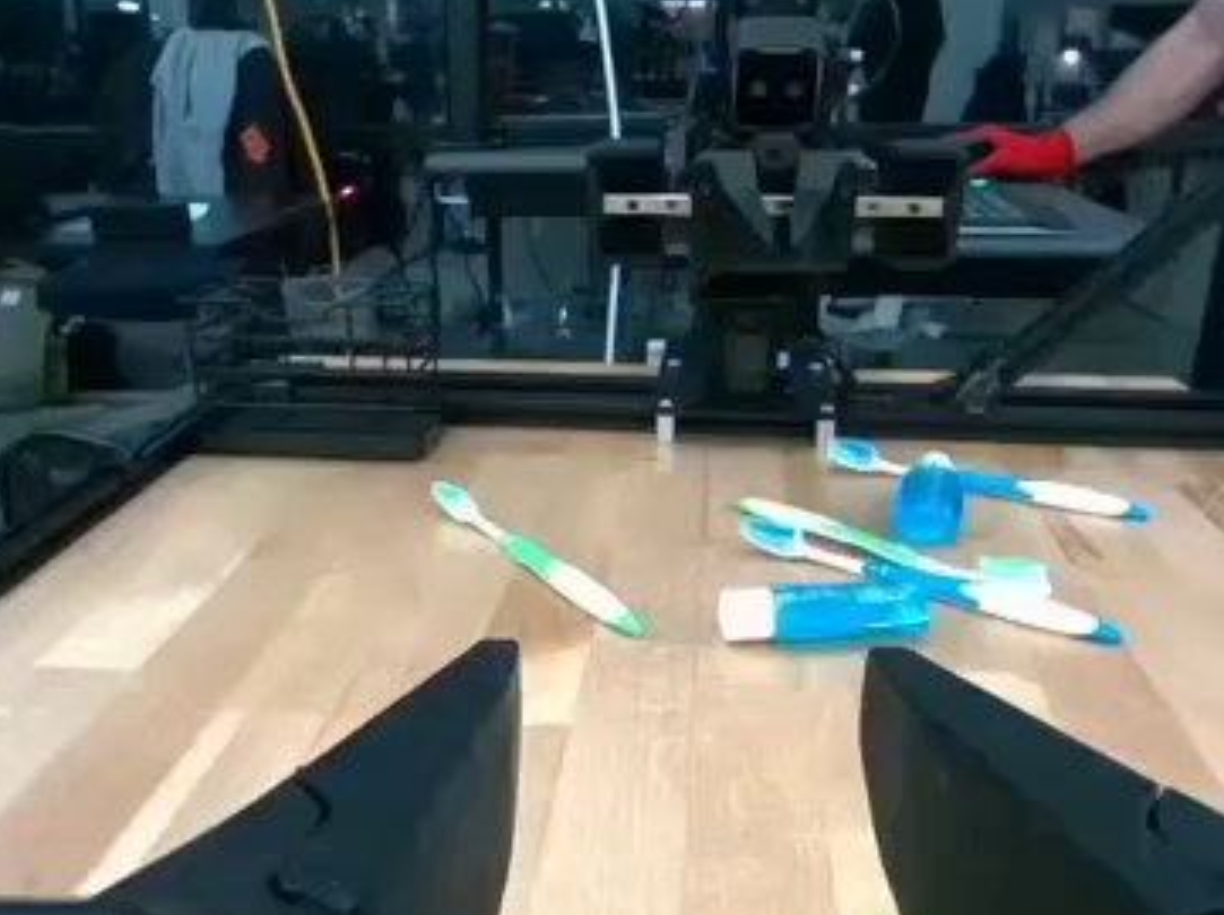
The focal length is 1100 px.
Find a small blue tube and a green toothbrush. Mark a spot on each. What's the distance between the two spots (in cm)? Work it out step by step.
Small blue tube: pixel (835, 611), depth ≈ 48.9 cm
Green toothbrush: pixel (564, 577), depth ≈ 53.7 cm
Difference in the image plane ≈ 12.2 cm
Depth difference = 53.7 − 48.9 = 4.8 cm
Straight-line distance = √(difference in the image plane² + depth difference²) = √(12.2² + 4.8²) = 13.1 cm
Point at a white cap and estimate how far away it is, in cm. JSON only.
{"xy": [747, 604], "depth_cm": 50.1}
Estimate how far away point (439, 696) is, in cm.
9.0
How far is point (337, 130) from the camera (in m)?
3.443
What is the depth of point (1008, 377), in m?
0.717
